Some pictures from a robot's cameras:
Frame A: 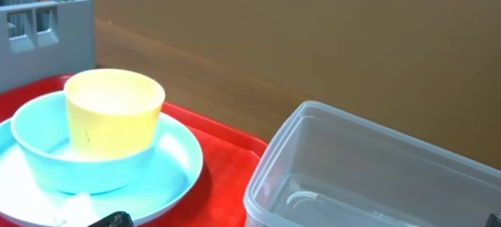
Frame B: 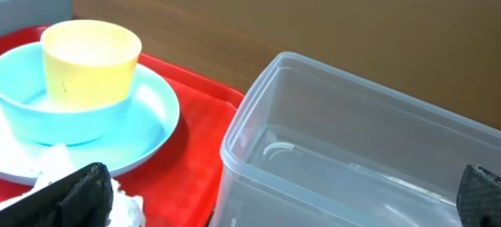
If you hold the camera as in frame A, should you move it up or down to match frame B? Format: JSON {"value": "down"}
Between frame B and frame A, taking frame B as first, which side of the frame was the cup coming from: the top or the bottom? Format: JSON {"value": "the top"}
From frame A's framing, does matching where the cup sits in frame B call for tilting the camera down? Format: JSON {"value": "yes"}
